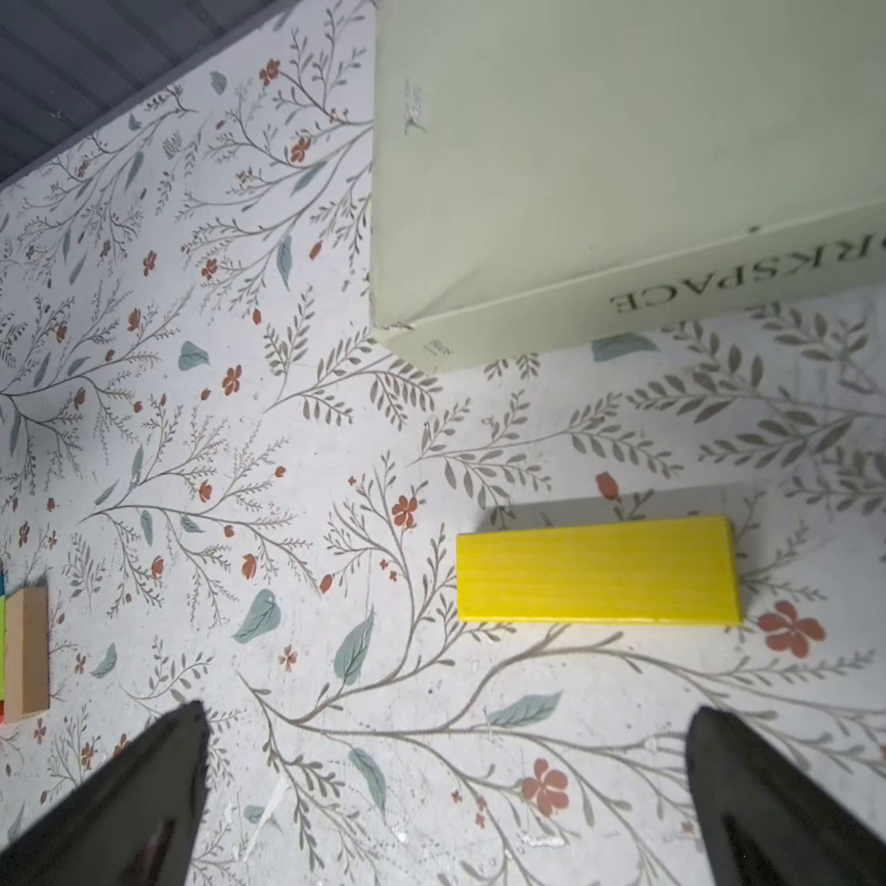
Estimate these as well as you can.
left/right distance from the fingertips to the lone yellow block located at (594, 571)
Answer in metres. 0.043 metres to the right.
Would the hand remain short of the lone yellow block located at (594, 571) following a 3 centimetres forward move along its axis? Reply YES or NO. YES.
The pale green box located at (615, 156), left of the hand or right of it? Right.
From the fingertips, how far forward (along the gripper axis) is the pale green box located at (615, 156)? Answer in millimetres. 114 millimetres.
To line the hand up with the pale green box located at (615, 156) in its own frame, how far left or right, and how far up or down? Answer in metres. 0.048 metres to the right, 0.092 metres up.
